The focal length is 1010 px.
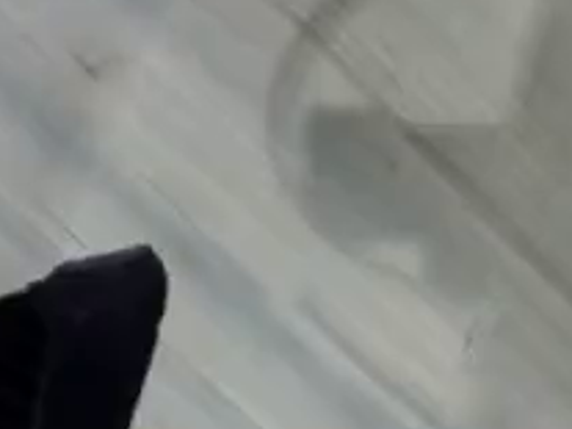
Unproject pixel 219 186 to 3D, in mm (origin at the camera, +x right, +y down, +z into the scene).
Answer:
(-28, -12, 444)

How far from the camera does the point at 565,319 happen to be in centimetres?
43.8

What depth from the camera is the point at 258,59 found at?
42.5 cm

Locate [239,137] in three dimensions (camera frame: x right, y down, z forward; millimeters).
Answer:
(-19, -33, 436)

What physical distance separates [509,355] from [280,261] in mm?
111

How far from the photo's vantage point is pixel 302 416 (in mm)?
472

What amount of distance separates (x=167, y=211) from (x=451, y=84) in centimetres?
13.6

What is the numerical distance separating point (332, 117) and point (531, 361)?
0.463 ft

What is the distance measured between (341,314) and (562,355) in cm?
10.1

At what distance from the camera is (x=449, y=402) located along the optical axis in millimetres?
459

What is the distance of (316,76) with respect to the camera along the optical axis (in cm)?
42.4

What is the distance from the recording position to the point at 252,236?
0.449 meters

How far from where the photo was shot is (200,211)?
0.449m

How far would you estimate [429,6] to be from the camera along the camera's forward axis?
0.408m

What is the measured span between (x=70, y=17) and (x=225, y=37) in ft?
0.214

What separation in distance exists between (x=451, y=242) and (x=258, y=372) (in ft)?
0.356

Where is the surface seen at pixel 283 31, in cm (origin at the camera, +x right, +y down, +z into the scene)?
(-0.1, -7.6, 42.0)

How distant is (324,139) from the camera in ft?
1.414
